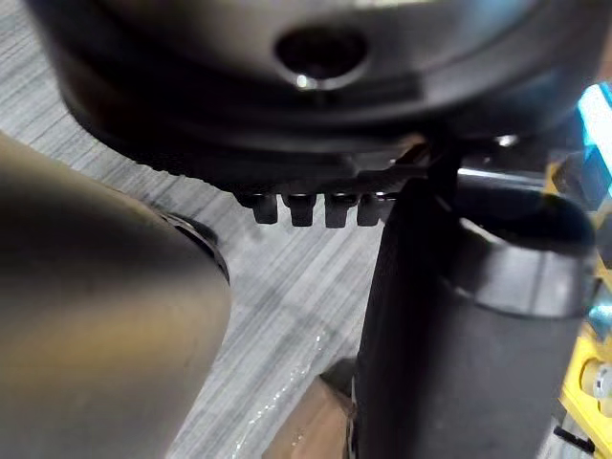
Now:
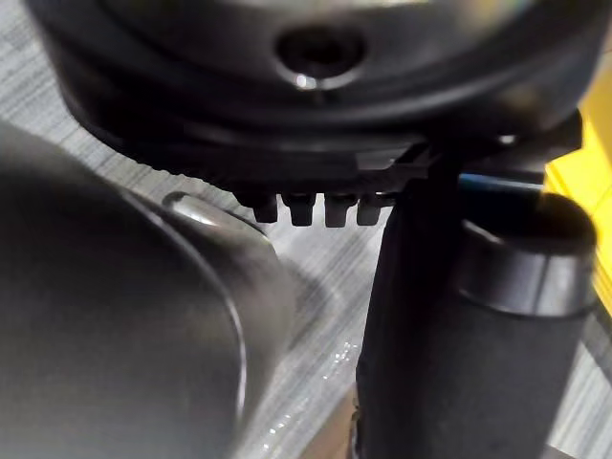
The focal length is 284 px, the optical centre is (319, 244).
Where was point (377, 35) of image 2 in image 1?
on the gripper
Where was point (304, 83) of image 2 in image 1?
moved
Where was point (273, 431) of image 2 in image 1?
out of view
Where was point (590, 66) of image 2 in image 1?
on the gripper
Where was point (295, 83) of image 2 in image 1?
moved
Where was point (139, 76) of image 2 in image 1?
on the gripper
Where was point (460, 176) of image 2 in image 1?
on the gripper
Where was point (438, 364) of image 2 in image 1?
on the gripper
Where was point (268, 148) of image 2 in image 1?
on the gripper
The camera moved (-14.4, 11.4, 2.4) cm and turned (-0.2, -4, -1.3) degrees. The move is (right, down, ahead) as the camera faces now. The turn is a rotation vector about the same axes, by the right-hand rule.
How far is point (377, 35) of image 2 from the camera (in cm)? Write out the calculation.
Same point in image 1: it moves with the camera, so can't triangulate
Estimated depth ≈ 3.9 cm
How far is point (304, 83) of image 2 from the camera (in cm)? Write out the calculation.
Same point in image 1: it moved, so can't triangulate
Estimated depth ≈ 4.5 cm
